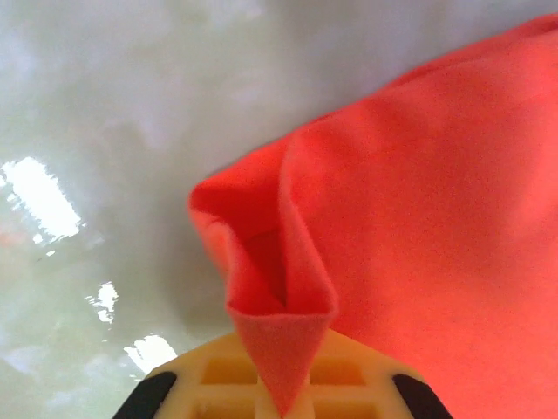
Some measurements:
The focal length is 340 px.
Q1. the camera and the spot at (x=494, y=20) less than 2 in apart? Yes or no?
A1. No

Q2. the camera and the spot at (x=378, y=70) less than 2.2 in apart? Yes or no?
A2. No

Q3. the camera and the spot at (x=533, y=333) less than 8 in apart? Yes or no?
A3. Yes

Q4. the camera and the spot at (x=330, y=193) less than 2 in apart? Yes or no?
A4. No

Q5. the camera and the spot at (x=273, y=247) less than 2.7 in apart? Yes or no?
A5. No

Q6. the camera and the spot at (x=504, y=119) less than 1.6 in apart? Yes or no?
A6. No

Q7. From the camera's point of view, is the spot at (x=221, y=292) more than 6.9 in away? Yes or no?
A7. No

